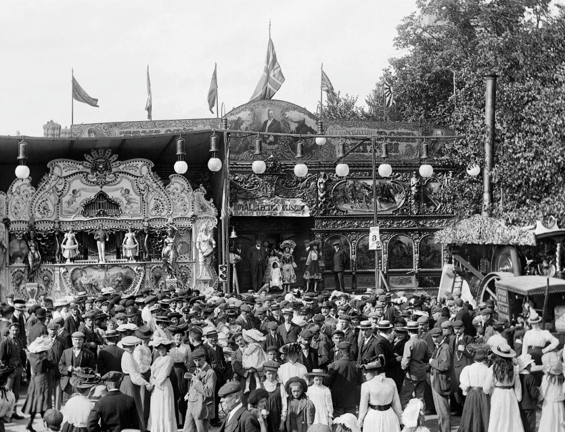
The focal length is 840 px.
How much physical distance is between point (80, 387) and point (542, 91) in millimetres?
14646

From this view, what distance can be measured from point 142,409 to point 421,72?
28.4 metres

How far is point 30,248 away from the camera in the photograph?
27.7 m

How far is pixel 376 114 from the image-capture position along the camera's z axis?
159ft

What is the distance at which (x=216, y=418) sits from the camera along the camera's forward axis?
13.6m

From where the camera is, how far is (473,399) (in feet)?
36.9

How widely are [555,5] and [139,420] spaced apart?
50.7 feet

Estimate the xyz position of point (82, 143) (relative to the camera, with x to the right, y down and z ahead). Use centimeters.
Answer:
(-659, -240, 2757)

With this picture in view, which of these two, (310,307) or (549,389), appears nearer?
(549,389)

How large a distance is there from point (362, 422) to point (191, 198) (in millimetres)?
19289

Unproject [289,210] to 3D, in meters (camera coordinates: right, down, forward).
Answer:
(0.24, -0.21, 30.32)

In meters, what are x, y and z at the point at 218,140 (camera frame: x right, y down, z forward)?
(-1.95, -2.31, 25.64)

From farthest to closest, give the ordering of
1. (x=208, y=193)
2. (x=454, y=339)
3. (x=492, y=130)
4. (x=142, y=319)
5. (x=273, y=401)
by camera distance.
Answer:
(x=208, y=193), (x=492, y=130), (x=142, y=319), (x=454, y=339), (x=273, y=401)

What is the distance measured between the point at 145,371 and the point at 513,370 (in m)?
5.29

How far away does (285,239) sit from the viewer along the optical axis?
101 feet

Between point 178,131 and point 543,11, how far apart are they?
12.2 meters

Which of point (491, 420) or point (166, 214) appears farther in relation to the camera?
point (166, 214)

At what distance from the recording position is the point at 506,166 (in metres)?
24.1

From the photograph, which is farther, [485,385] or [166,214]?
[166,214]

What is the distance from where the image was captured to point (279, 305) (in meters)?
17.9

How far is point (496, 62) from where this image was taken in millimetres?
29482

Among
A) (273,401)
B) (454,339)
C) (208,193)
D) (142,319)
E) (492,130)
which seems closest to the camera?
(273,401)

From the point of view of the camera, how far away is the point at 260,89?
1234 inches
